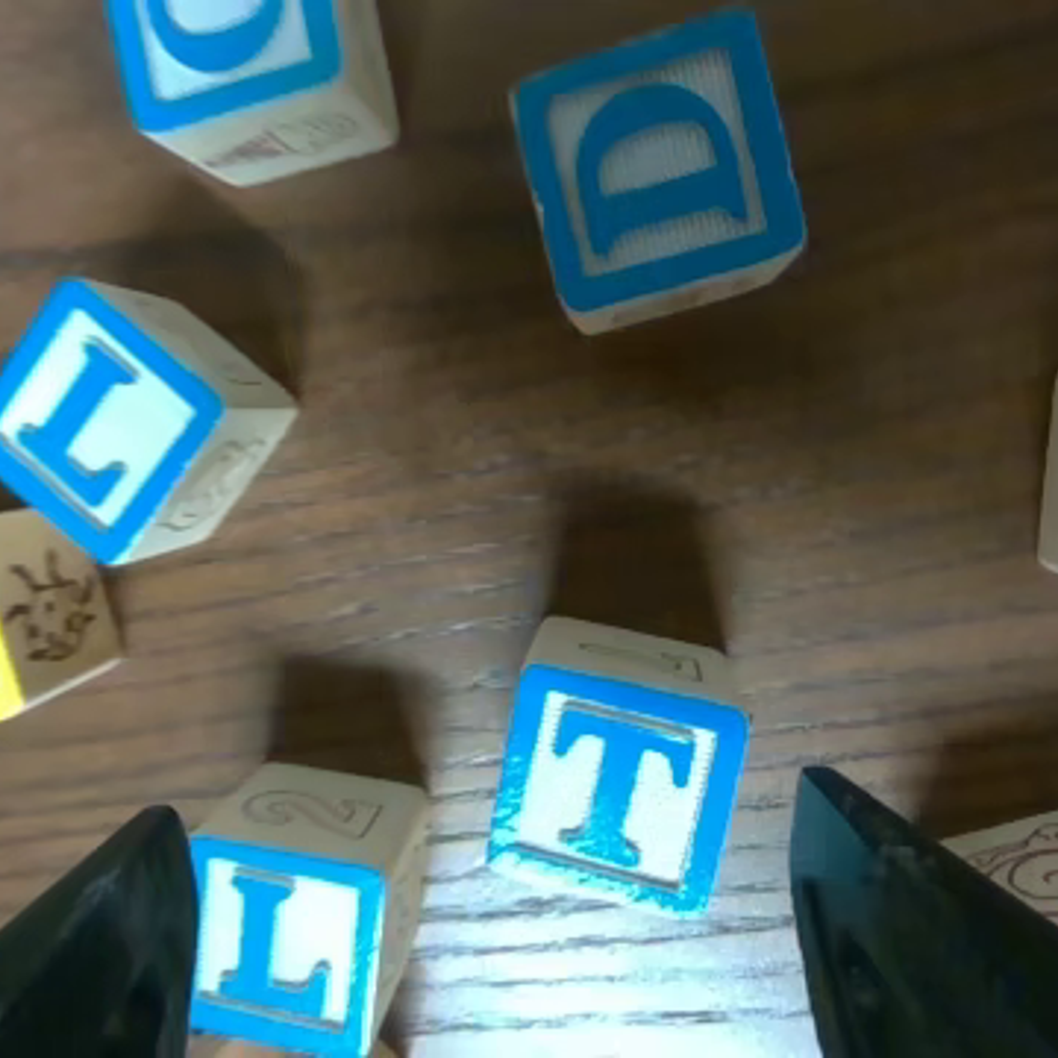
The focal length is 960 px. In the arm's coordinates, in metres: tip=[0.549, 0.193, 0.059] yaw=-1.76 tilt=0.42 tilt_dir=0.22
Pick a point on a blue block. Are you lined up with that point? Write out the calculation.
Blue block: pixel (627, 750)
Where the gripper would land: (506, 775)
Offset right in the picture ≈ 0.016 m
Offset up in the picture ≈ 0.004 m
Picture right, in the arm's axes = (cos(yaw), sin(yaw)) = (cos(-1.76), sin(-1.76)) = (-0.188, -0.982)
Picture up, in the arm's axes = (-sin(yaw), cos(yaw)) = (0.982, -0.188)
Move = offset right * picture right + offset up * picture up = 0.016 * (-0.188, -0.982) + 0.004 * (0.982, -0.188) = (0.001, -0.016) m
Target = tip + move = (0.549, 0.193) + (0.001, -0.016) = (0.550, 0.177) m
Length of the move = sqrt(0.001^2 + (-0.016)^2) = 0.016 m
Lined up (within 0.02 m)? 0.016 < 0.02, so yes
